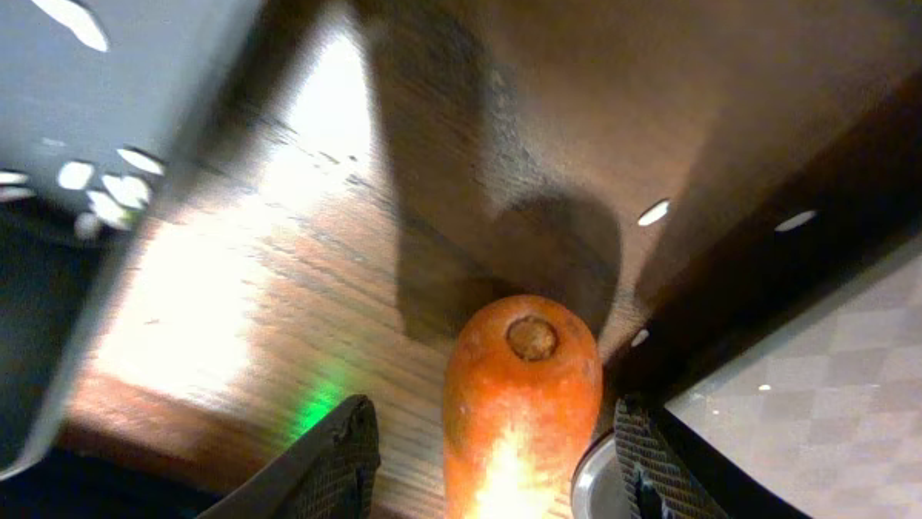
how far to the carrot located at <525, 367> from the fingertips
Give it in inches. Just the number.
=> 0.6
